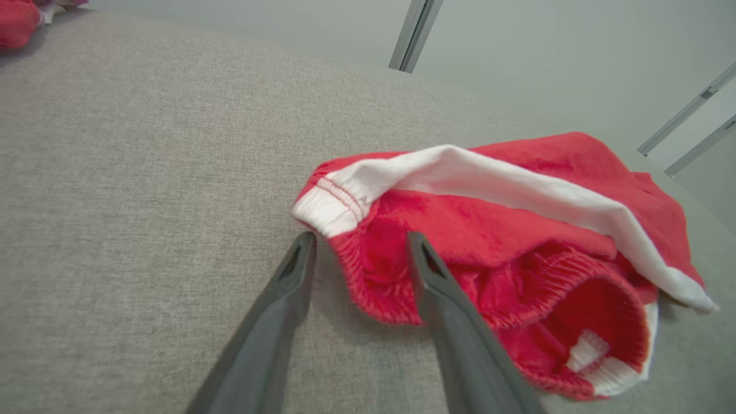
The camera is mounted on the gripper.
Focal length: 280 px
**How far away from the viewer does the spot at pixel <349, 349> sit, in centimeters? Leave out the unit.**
11.9

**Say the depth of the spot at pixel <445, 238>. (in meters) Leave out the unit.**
0.114

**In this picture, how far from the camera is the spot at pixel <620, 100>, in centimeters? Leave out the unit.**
83.8

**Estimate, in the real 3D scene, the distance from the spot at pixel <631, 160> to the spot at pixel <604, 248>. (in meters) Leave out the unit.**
0.413

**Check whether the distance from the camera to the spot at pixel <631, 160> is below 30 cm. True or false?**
False.

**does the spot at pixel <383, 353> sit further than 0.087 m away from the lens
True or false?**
True.

